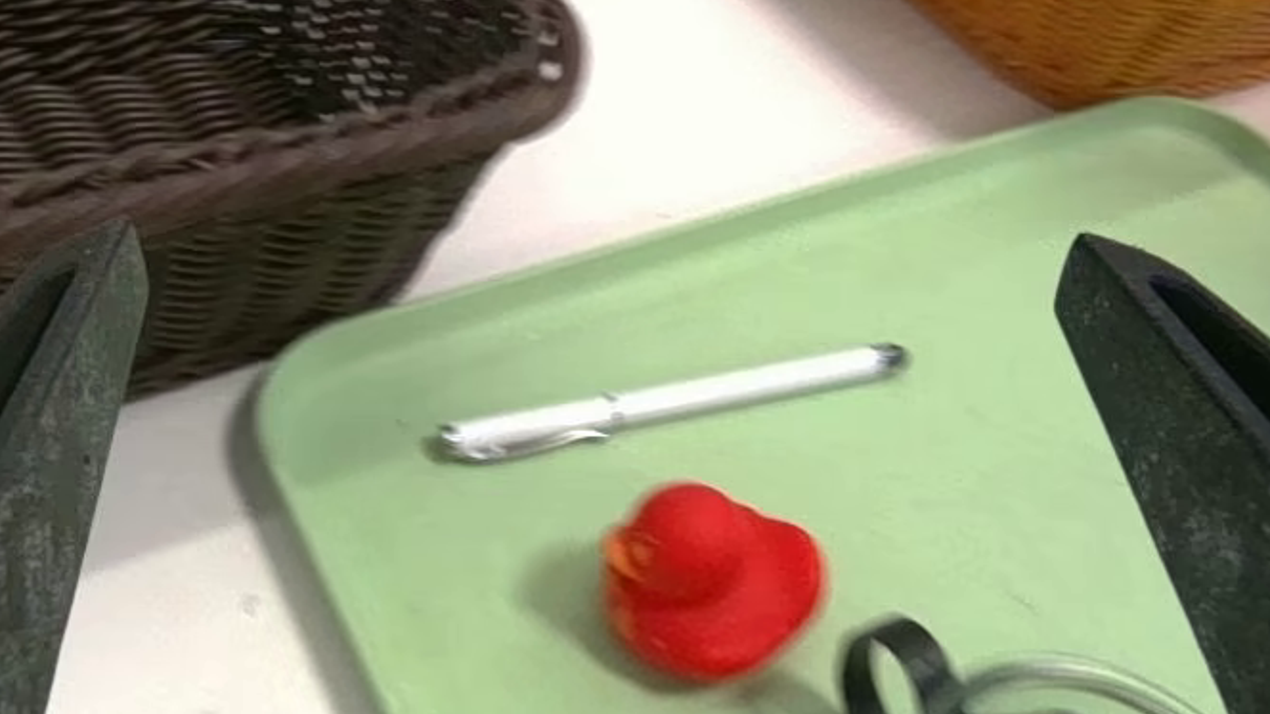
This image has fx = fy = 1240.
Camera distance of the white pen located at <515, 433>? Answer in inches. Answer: Looks like 12.7 in.
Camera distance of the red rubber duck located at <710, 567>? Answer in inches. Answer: Looks like 10.5 in.
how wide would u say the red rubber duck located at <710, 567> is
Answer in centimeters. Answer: About 4.9 cm.
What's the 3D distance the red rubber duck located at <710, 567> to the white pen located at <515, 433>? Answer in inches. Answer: Looks like 2.9 in.
